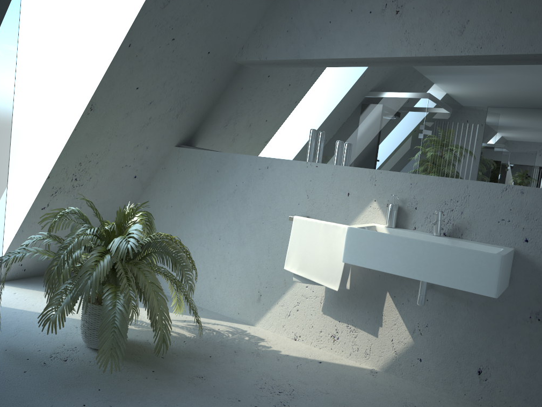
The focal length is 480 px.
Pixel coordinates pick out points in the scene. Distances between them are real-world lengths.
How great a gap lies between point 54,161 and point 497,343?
2962 millimetres

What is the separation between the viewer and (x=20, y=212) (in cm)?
347

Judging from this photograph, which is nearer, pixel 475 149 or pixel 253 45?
pixel 475 149

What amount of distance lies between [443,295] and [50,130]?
9.02 feet

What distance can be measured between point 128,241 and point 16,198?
61.3 inches

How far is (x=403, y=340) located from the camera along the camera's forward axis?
9.39 feet

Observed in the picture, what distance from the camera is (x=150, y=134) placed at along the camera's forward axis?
11.8 ft

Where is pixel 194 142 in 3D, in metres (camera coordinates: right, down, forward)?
(-0.63, -0.51, 3.94)

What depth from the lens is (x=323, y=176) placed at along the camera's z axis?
3154mm

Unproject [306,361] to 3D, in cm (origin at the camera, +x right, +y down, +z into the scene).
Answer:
(22, 98, 295)

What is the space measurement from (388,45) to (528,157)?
1.04m

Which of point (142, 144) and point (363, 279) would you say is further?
point (142, 144)

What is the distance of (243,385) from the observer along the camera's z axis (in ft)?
8.33

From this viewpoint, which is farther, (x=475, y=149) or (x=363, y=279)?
(x=363, y=279)

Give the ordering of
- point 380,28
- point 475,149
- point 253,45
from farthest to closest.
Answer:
1. point 253,45
2. point 380,28
3. point 475,149

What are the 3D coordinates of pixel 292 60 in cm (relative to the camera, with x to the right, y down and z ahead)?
(15, -99, 332)

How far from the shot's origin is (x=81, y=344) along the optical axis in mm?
2806

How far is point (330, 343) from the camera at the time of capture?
3.13 meters

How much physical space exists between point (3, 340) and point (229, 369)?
51.3 inches

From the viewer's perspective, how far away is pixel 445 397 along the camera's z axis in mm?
2686

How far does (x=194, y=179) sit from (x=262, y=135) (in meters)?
0.67

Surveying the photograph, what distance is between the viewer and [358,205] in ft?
9.91

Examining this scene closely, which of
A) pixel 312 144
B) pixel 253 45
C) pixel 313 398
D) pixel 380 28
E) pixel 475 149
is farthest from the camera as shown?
pixel 253 45
